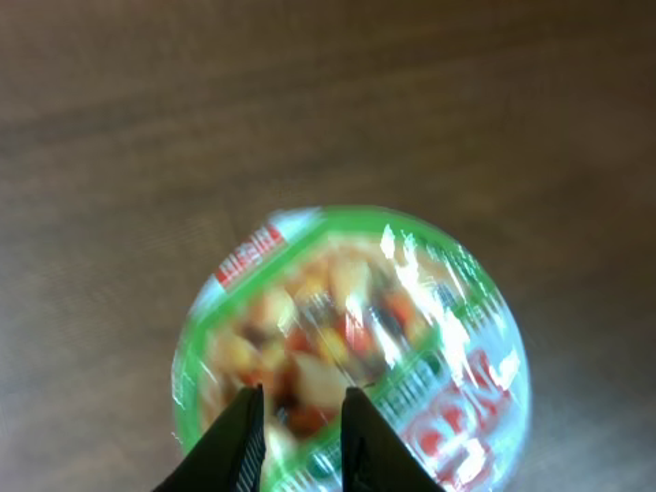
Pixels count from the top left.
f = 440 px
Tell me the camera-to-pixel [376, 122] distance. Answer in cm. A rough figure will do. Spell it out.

Twenty-four centimetres

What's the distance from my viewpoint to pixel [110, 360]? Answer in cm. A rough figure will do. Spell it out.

Nineteen centimetres

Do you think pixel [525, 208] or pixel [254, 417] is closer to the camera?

Pixel [254, 417]

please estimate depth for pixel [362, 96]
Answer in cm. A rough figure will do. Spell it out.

Twenty-three centimetres

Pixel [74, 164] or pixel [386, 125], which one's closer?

Pixel [74, 164]

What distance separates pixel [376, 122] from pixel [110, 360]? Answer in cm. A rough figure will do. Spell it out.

Seventeen centimetres

